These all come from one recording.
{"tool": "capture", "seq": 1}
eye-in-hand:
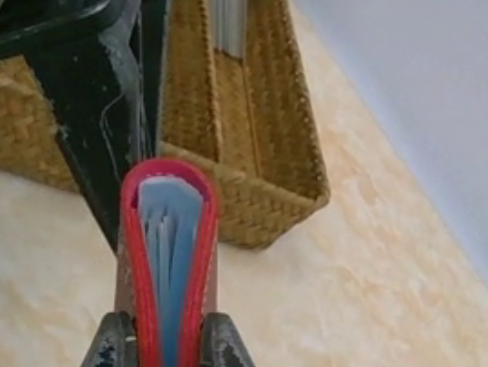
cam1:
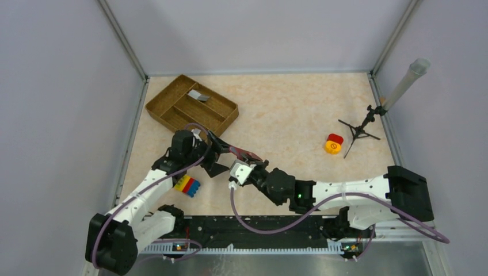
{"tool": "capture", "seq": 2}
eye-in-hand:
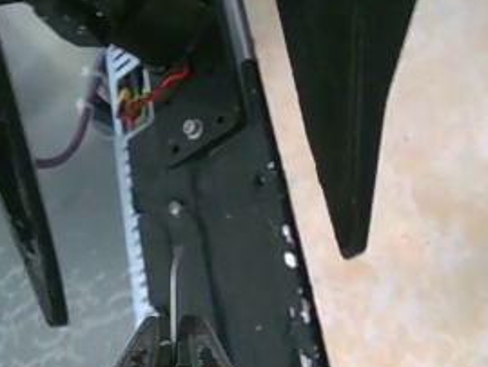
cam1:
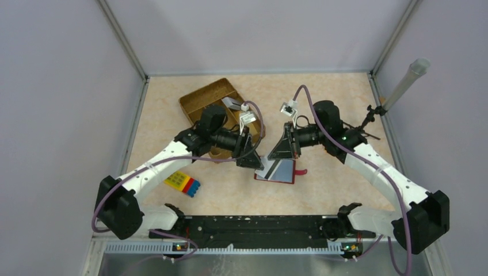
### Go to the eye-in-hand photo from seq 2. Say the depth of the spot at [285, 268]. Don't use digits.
forty-five centimetres

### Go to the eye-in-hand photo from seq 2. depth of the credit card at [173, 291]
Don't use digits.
fifty centimetres

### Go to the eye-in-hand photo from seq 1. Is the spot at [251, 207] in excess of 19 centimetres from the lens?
yep

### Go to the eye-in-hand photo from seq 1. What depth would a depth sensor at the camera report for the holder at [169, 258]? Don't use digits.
fourteen centimetres

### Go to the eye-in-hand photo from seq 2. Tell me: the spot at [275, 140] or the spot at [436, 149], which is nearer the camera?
the spot at [436, 149]

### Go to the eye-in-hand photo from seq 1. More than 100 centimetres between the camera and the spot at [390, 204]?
nope

